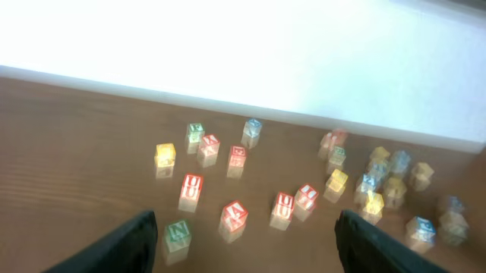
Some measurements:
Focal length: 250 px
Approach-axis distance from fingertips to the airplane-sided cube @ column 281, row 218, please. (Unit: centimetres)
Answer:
Approx. 25.1 cm
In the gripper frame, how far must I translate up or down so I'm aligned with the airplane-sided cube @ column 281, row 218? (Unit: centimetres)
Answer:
Down 24.4 cm
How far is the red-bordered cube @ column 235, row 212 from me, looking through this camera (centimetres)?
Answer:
Approx. 38.0 cm
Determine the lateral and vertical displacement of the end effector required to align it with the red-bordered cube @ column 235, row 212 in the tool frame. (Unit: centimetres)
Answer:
Left 1.3 cm / down 20.0 cm
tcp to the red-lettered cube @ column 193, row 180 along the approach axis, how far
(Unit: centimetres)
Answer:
Approx. 26.2 cm
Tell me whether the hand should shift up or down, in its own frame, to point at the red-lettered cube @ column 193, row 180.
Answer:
Down
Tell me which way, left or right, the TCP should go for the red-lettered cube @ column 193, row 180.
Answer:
Left
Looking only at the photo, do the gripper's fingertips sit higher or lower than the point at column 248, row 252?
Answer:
Higher
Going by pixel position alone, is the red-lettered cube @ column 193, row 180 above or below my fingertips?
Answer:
Above
